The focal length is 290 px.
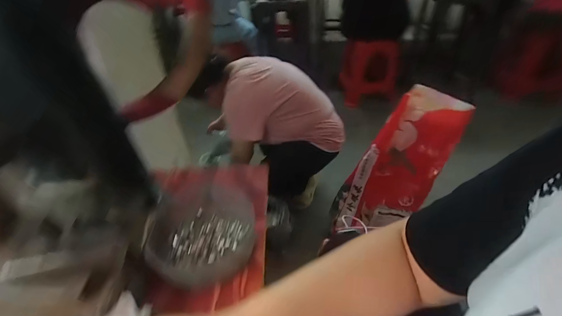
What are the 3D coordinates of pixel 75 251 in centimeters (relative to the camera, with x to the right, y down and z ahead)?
(-18.9, 8.6, 26.7)

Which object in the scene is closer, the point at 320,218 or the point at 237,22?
the point at 320,218

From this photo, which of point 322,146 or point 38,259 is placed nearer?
point 38,259

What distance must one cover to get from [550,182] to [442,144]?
34.26 inches

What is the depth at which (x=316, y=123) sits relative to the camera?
47.56 inches

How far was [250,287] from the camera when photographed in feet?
1.167

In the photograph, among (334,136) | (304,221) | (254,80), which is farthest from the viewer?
(304,221)

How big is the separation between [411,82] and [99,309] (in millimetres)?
2725

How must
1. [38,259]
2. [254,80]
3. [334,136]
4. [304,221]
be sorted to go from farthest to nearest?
1. [304,221]
2. [334,136]
3. [254,80]
4. [38,259]

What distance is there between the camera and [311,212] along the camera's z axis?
1.457 metres

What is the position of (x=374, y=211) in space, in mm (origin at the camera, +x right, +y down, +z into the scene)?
(369, 211, 1154)

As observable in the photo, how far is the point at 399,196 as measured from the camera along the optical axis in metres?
1.111

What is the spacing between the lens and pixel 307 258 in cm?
127.4

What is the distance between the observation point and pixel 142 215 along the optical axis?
1.254 ft

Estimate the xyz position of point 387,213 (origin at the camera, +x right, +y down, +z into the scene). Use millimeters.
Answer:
(411, 214, 1124)

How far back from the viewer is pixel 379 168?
107.6 cm

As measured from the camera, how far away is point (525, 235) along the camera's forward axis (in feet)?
0.665

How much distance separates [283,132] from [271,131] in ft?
0.158

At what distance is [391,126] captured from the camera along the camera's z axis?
98.6 cm

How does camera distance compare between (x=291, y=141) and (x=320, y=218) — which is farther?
(x=320, y=218)

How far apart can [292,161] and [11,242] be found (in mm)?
985

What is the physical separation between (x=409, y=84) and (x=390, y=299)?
8.242 feet

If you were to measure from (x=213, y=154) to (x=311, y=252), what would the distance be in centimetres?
80.8
